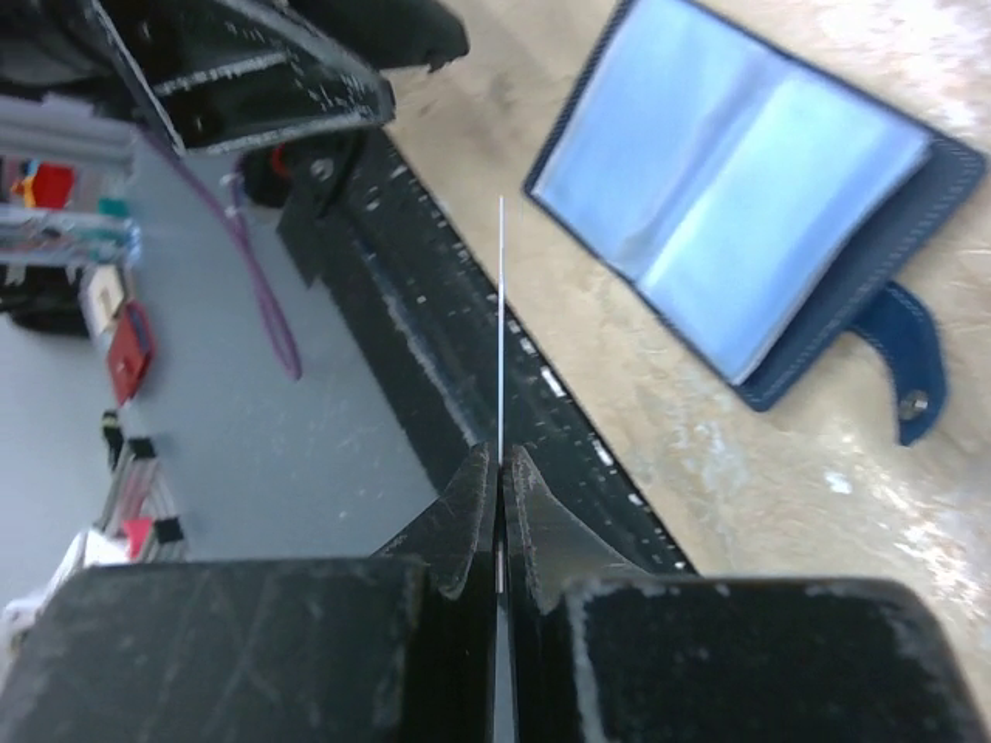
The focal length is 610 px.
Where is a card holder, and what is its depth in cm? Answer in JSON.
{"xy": [754, 194], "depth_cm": 21.3}
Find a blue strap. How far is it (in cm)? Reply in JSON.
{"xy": [892, 324], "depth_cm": 19.5}
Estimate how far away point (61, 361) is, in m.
2.476
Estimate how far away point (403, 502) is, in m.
0.381
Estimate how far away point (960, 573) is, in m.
0.194
